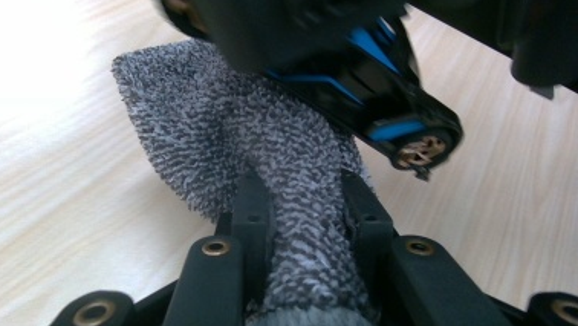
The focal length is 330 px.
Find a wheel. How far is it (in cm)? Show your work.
Pixel: (424, 147)
Edge pixels: (397, 151), (452, 146)
Span in the image = √((452 - 397)² + (151 - 146)²) = 55 px
Physical span ≈ 2.0 cm
Distance = focal length × physical span / span in the image = 330 × 2.0 / 55 = 12.0 cm
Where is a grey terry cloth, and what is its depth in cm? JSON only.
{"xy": [222, 124], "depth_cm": 11.5}
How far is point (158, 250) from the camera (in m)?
0.164
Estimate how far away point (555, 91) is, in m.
0.317
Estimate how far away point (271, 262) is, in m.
0.080
